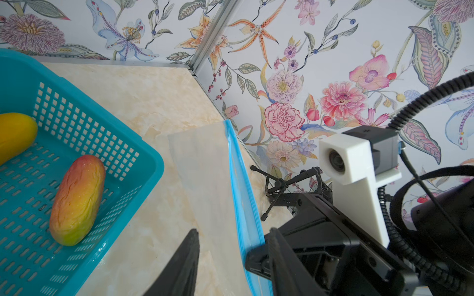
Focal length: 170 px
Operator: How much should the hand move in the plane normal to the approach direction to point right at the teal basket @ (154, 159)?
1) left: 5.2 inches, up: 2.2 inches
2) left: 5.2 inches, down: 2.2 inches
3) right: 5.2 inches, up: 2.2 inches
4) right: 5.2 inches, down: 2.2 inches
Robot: 2
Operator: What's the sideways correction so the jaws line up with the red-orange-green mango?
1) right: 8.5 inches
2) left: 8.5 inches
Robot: 2
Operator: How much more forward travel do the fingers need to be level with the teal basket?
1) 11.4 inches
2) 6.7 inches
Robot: 2
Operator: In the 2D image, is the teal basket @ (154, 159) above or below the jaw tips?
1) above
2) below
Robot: 1
